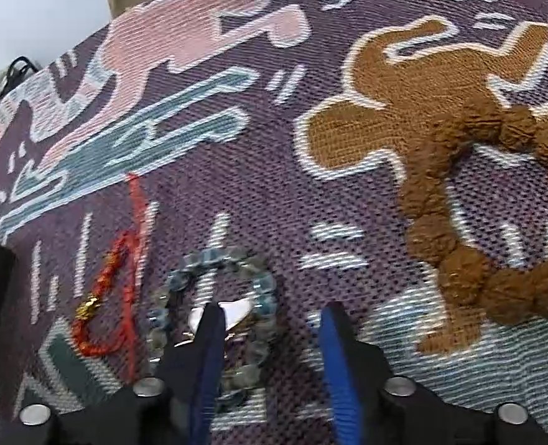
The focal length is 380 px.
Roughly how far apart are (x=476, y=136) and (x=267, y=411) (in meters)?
0.14

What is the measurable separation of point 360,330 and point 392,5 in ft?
0.69

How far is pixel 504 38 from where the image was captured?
0.17 metres

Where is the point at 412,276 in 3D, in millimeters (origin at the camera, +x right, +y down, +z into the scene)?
(52, 20, 135)

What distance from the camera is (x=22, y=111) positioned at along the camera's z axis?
1.105ft

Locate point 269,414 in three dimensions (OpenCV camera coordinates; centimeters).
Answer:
(-0.1, 7.0, 12.7)

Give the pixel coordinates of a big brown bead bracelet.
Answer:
(506,218)

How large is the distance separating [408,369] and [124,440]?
0.312 ft

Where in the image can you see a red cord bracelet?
[112,306]

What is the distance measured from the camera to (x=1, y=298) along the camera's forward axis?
20.5 centimetres

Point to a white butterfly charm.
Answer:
(236, 312)

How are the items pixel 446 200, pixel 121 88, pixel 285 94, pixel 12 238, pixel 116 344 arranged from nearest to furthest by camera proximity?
pixel 446 200, pixel 116 344, pixel 285 94, pixel 12 238, pixel 121 88

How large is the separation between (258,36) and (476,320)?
0.748ft

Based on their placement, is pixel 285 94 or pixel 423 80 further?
pixel 285 94

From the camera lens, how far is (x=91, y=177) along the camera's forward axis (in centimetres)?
23.2

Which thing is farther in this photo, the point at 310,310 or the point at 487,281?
the point at 310,310

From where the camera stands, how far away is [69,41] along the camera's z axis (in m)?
1.44

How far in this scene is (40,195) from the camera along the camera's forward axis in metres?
0.25

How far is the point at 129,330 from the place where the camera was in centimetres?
16.0

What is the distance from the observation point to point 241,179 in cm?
18.7
